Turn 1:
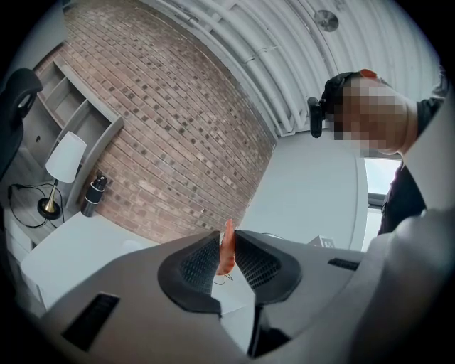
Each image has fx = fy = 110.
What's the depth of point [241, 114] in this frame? Around 1.065 m.
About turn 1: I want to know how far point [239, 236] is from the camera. Around 0.099 m.
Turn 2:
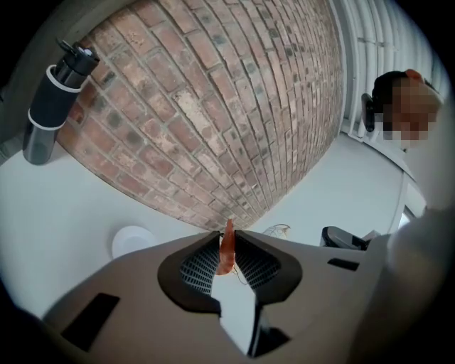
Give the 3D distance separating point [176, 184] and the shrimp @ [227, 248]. Around 0.316 m.
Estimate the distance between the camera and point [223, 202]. Around 0.544 m.
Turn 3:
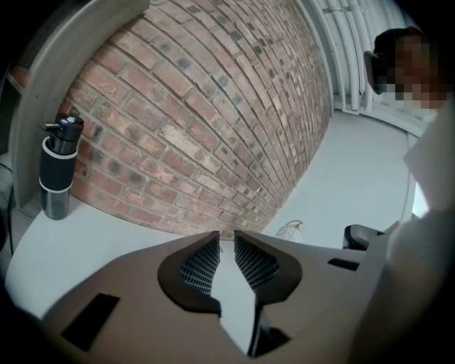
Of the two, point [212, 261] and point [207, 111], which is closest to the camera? Point [212, 261].
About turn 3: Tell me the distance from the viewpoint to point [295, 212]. Around 0.852 m.
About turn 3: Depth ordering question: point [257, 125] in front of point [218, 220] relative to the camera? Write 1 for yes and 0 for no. 1
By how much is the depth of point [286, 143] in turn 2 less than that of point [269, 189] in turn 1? 0.694 m.
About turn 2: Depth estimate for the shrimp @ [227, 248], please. Around 0.099 m.
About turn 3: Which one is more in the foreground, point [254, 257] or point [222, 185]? Point [254, 257].
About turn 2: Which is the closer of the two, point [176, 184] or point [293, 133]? Point [176, 184].
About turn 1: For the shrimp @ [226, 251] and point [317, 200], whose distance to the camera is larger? Point [317, 200].
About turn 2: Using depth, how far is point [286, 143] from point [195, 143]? Around 0.475 m.
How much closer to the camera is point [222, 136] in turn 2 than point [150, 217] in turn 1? 0.291 m.
